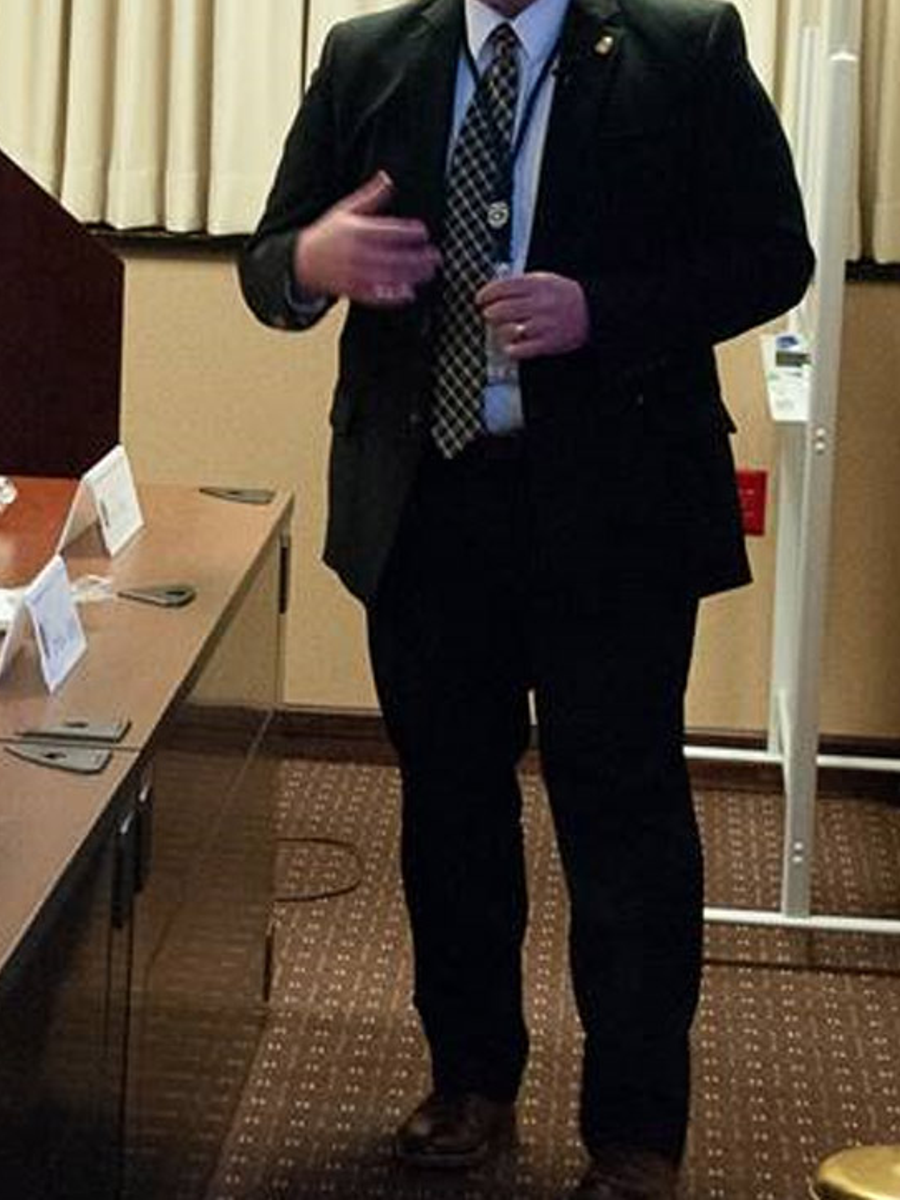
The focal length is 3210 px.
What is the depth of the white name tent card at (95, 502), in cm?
404.7
